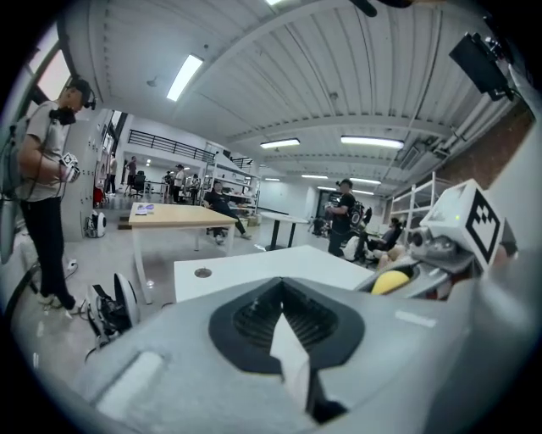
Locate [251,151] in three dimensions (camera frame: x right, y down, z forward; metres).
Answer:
(-0.792, -2.252, 4.149)

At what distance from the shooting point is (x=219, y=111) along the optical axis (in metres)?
2.204

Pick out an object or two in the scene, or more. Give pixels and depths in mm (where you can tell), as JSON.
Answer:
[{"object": "person", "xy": [42, 170]}, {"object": "wooden table", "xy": [174, 216], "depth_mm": 941}]

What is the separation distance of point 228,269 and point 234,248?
1.962 m

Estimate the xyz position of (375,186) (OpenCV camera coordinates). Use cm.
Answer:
(378.4, -111.0, 399.6)

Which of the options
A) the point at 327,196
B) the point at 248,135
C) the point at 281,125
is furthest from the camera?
the point at 327,196

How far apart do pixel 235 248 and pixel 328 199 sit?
13.065 ft

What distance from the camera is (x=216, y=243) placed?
2.251 meters

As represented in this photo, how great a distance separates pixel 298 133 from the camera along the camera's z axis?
9.158 ft

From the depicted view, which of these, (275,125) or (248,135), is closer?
(275,125)

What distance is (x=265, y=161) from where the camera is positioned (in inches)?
177.30

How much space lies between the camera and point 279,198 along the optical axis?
493.4cm

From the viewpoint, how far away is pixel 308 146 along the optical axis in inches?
131.70

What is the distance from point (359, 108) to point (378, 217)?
160.41 inches

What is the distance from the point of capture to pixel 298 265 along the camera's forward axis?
544 mm

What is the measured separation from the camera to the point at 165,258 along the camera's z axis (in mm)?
1377

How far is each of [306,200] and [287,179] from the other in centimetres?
108.2

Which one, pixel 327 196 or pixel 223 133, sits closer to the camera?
pixel 223 133
